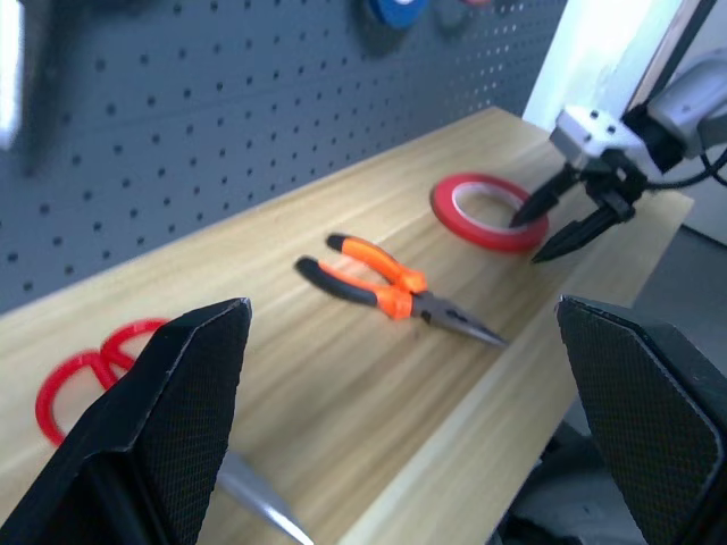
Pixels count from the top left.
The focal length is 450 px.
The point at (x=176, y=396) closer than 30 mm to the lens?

no

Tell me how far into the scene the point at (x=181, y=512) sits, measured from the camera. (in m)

0.068 m

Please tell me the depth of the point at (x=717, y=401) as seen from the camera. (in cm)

6.1 cm

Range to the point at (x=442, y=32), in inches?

17.8 in

